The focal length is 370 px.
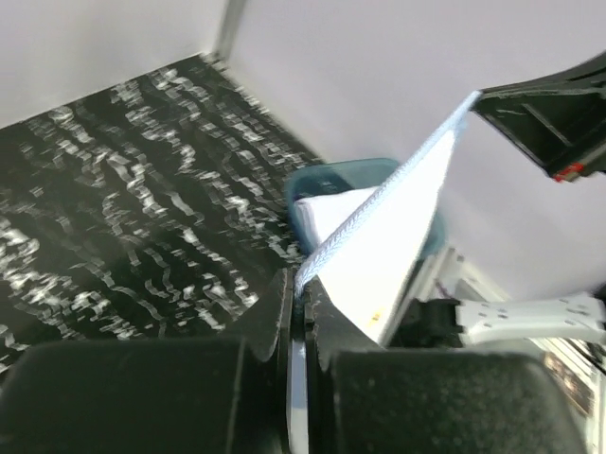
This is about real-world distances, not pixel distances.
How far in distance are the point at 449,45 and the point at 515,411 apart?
782 mm

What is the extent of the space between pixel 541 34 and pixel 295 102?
52.1 centimetres

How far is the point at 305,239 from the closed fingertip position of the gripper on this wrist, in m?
0.562

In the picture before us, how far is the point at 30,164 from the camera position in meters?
0.598

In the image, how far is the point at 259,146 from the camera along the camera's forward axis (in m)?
0.829

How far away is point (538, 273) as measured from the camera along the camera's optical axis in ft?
2.783

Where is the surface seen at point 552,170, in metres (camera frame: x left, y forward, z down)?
(-0.194, 0.286, -0.047)

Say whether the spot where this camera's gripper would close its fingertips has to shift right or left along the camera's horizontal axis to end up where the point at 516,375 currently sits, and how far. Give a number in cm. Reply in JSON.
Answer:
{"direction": "right", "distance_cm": 2.1}

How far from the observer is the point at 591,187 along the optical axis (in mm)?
690

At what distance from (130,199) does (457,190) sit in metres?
0.684

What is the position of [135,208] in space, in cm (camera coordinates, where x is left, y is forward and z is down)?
(29.2, 63.6, -3.8)

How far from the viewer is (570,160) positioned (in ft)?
0.909

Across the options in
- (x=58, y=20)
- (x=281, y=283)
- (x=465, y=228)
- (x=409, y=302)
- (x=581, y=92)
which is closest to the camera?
(x=281, y=283)

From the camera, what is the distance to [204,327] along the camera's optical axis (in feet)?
1.928

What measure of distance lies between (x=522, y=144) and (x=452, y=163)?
0.542 meters

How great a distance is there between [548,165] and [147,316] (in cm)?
54.2

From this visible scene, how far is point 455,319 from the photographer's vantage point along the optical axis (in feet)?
1.980

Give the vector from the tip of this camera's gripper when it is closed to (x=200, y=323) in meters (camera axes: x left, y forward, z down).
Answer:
(0.164, 0.438, 0.128)

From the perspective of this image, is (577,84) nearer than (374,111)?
Yes

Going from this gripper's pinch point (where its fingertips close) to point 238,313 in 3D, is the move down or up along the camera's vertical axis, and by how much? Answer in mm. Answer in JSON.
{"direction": "down", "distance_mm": 121}

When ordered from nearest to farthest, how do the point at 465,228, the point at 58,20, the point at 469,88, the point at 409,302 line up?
the point at 58,20, the point at 469,88, the point at 409,302, the point at 465,228

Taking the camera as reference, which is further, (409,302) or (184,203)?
(409,302)

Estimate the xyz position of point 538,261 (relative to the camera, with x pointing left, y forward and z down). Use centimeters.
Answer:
(-53.1, 83.1, 7.1)

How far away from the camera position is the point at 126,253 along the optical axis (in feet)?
1.946

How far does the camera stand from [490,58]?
65.7 centimetres

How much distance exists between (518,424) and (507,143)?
81.4 centimetres
